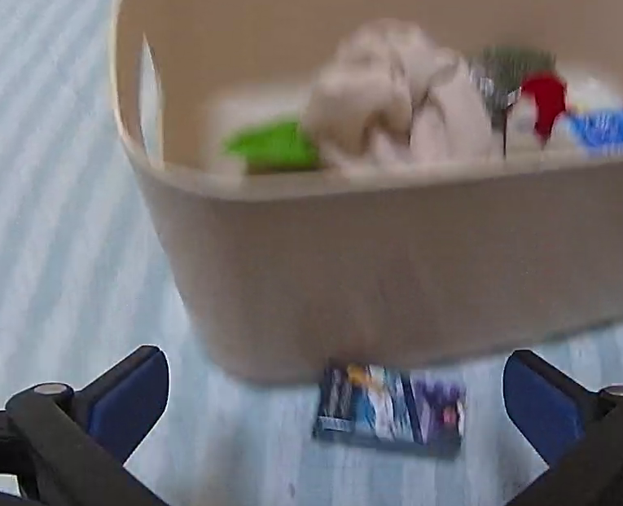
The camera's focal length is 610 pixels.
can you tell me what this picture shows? an open gripper is over a pale blue striped surface, with a small dark printed box in front of a beige bin holding a pinkish-beige cloth and some colorful items.
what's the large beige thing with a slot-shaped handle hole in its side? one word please bin
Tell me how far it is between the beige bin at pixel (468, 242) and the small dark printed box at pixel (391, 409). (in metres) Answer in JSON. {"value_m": 0.070}
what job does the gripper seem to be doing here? it looks like it's about to pick up the small printed box, maybe to put it in the bin.
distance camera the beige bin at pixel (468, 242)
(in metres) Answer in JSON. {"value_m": 0.160}
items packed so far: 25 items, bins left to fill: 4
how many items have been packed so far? 25 items have been packed so far.
